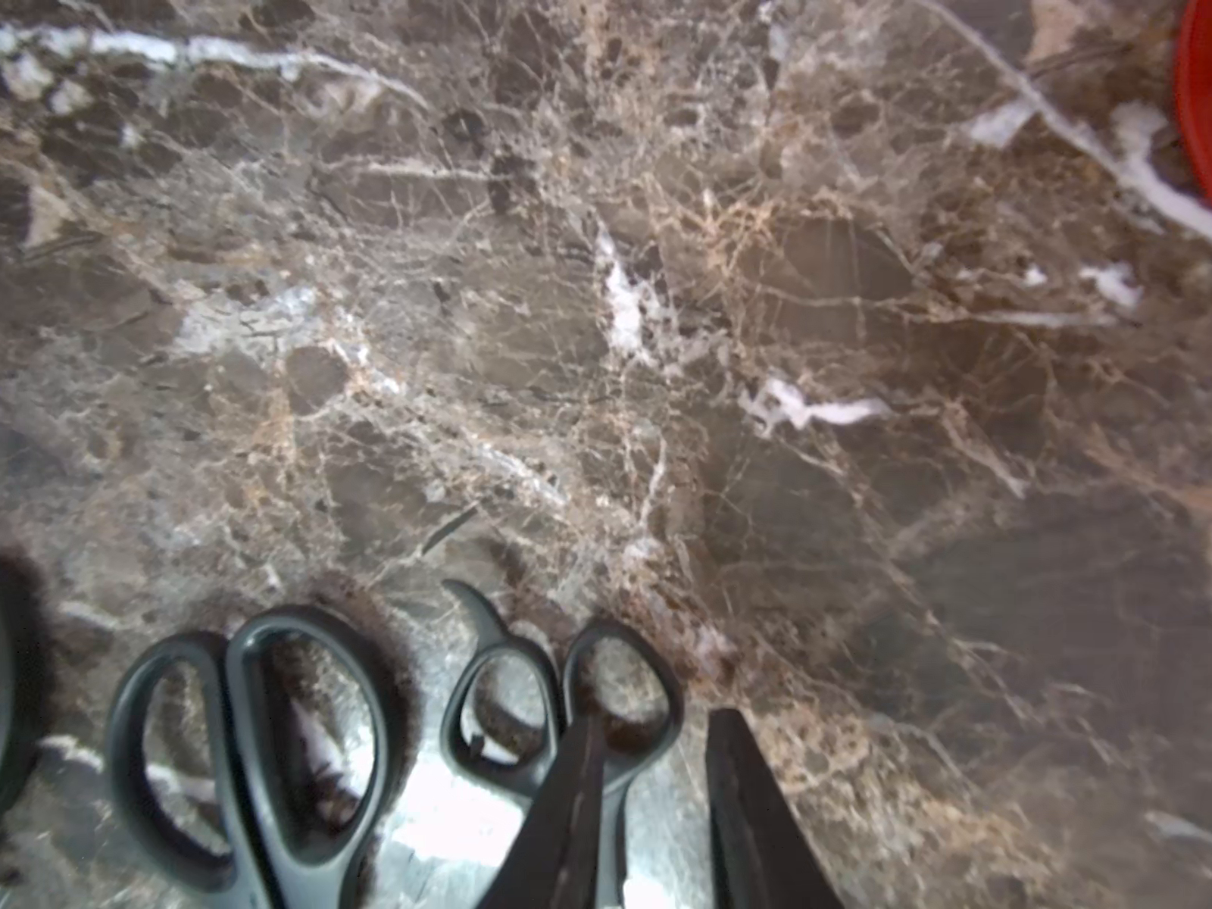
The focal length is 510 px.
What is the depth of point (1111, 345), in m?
0.113
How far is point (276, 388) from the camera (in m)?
0.129
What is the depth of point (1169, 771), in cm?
11.1
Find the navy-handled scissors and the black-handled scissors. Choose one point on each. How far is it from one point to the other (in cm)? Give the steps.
Navy-handled scissors: at (516, 781), depth ~ 11.8 cm
Black-handled scissors: at (289, 866), depth ~ 11.7 cm
Difference in the image plane ~ 5.5 cm
Depth difference = 11.8 - 11.7 = 0.1 cm
Straight-line distance = sqrt(difference in the image plane**2 + depth difference**2) = sqrt(5.5**2 + 0.1**2) = 5.5 cm
